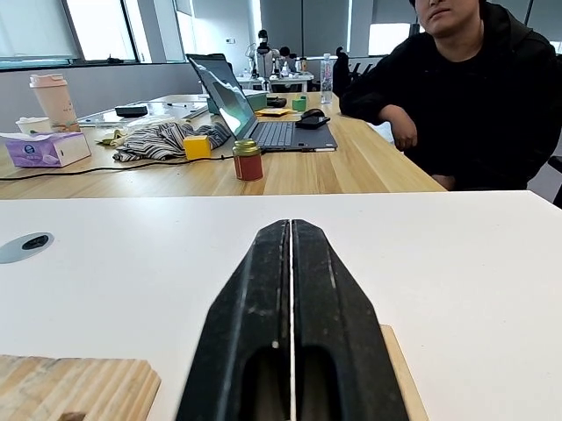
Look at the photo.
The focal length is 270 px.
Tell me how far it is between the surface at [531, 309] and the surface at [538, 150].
About 75.8 cm
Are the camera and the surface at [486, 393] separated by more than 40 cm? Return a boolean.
False
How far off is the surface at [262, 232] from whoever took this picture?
About 8.4 cm
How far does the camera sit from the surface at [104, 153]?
About 69.8 cm
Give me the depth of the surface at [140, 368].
About 15.9 cm
